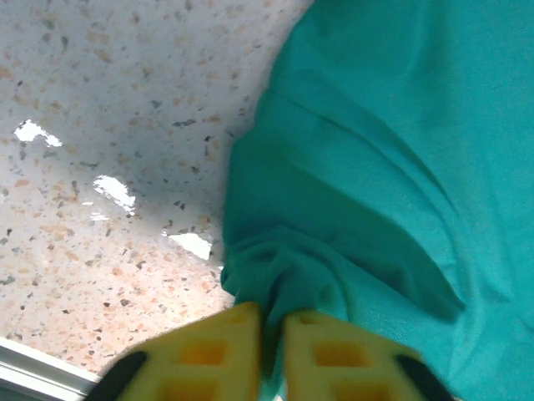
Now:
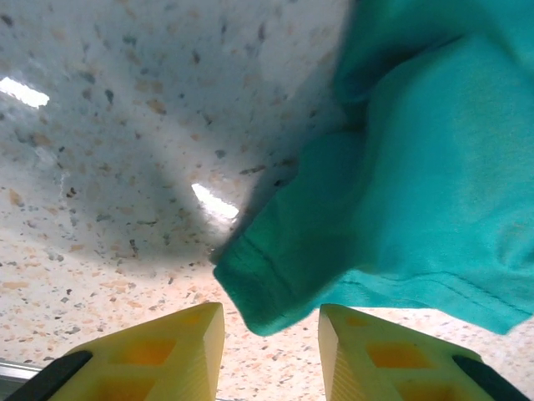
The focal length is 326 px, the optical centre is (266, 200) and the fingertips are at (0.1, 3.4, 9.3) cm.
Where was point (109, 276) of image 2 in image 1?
[50, 219]
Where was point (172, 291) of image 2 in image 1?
[109, 245]
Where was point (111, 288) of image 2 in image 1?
[50, 233]
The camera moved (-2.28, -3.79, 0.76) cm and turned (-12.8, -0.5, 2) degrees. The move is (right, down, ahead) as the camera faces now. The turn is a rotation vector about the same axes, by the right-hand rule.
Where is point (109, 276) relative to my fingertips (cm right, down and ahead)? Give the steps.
In image 1: (50, 219)
Lens distortion: small
Corrected for the turn = (50, 219) rotated by (12.8, 0.5, -2) degrees = (52, 153)
Shift in y = 153 - 276 = -123 px
Pixels from centre = 153 - 200 = -47 px
Depth = (focal length * move down - pixels from centre * move ahead) / shift = (326 * (-3.79) - (-47) * 0.76) / (-123) = (-1235.54 - (-35.72)) / (-123) = -1199.82 / (-123) = 9.8 cm
Right of the camera = (x - centre x) * depth / focal length = (109 - 266) * 9.8 / 326 = -4.7 cm
Down from the camera = (y - centre y) * depth / focal length = (276 - 200) * 9.8 / 326 = 2.3 cm
Offset = (right, down, depth) - fingertips = (-4.7, 2.3, 9.8) - (0.1, 3.4, 9.3) = (-4.8, -1.1, 0.5) cm
Would closing now pinch that exact spot? maybe
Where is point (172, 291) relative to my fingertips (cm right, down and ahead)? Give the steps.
In image 1: (109, 245)
Lens distortion: small
Corrected for the turn = (109, 245) rotated by (12.8, 0.5, -2) degrees = (114, 177)
Shift in y = 177 - 291 = -114 px
Pixels from centre = 177 - 200 = -23 px
Depth = (focal length * move down - pixels from centre * move ahead) / shift = (326 * (-3.79) - (-23) * 0.76) / (-114) = (-1235.54 - (-17.48)) / (-114) = -1218.06 / (-114) = 10.7 cm
Right of the camera = (x - centre x) * depth / focal length = (172 - 266) * 10.7 / 326 = -3.1 cm
Down from the camera = (y - centre y) * depth / focal length = (291 - 200) * 10.7 / 326 = 3.0 cm
Offset = (right, down, depth) - fingertips = (-3.1, 3.0, 10.7) - (0.1, 3.4, 9.3) = (-3.2, -0.4, 1.4) cm
Would closing now pinch that exact spot? maybe
